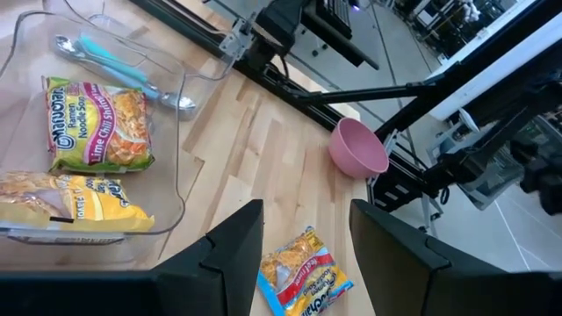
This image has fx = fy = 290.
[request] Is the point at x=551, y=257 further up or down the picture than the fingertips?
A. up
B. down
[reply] B
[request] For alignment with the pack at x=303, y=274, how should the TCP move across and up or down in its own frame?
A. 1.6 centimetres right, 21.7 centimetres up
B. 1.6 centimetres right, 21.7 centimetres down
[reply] B
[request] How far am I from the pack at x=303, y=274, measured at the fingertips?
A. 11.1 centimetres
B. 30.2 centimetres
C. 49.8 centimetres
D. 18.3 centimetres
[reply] B
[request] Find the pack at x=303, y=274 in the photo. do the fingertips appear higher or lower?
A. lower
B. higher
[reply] B
